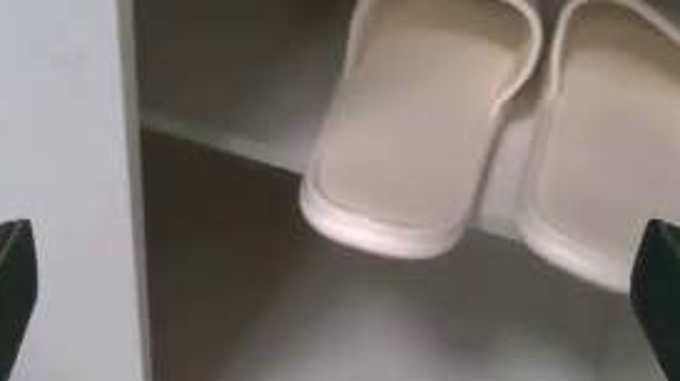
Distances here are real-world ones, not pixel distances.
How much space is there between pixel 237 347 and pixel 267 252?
0.083 metres

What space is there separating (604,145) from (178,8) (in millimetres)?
229

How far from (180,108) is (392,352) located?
0.255 metres

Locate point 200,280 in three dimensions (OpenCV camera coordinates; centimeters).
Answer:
(-10.3, 6.6, 58.5)

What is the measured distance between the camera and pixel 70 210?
33.4 centimetres

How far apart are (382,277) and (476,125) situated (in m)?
0.241

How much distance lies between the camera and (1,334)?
0.356ft

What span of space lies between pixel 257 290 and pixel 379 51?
23.5cm

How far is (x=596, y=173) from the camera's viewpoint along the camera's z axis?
37.3 centimetres

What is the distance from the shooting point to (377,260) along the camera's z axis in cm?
61.4

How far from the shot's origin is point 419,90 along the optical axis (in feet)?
1.302

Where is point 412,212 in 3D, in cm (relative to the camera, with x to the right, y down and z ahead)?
(2.9, 1.0, 34.3)

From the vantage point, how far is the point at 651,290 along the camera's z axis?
0.408ft

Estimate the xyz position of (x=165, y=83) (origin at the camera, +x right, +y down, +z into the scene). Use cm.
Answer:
(-8.7, -5.2, 40.8)

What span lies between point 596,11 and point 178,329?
332 mm

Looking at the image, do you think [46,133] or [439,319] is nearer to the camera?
[46,133]

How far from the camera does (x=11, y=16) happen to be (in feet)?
0.899

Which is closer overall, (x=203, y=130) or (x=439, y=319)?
(x=203, y=130)

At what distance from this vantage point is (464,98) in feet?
1.303

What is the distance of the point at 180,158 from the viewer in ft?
2.171
